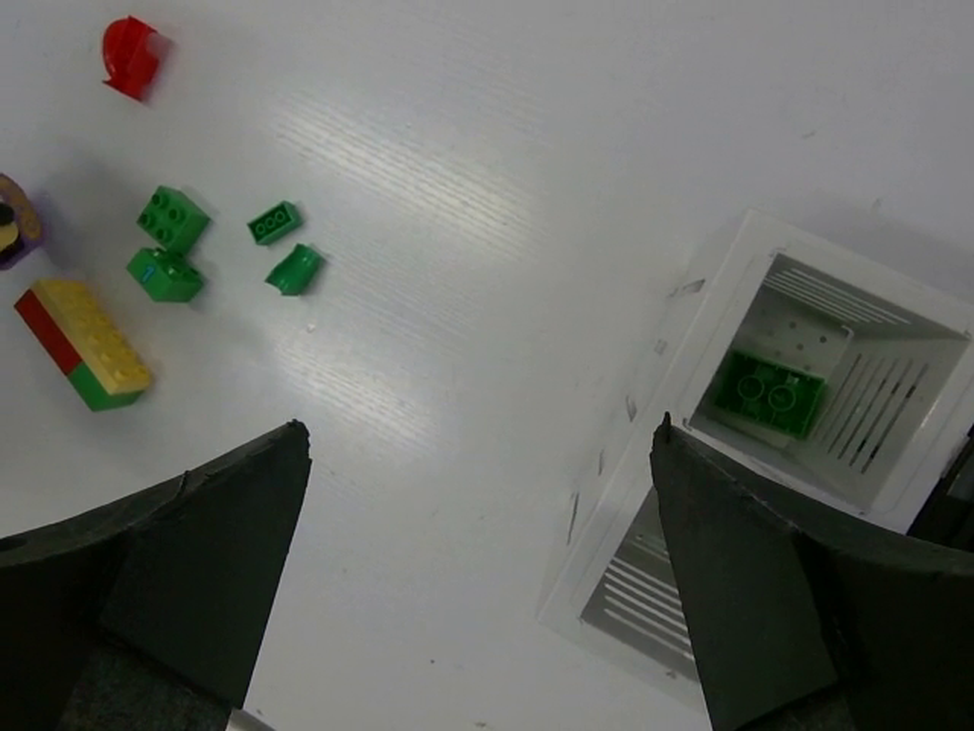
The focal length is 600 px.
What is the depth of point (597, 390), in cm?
36.7
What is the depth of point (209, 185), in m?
0.408
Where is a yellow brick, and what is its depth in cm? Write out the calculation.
Location: (69, 303)
Opposite edges: (52, 280), (135, 391)
Size in pixels = sqrt((135 - 52)^2 + (391 - 280)^2) = 139 px
True size: about 9.6 cm
Depth = focal length * true size / size in pixels = 600 * 9.6 / 139 = 41.4 cm
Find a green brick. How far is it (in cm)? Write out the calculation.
Location: (171, 220)
Opposite edges: (158, 242), (188, 198)
Size in pixels = sqrt((188 - 158)^2 + (242 - 198)^2) = 53 px
True size: about 3.6 cm
Depth = focal length * true size / size in pixels = 600 * 3.6 / 53 = 40.8 cm
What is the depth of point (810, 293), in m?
0.269
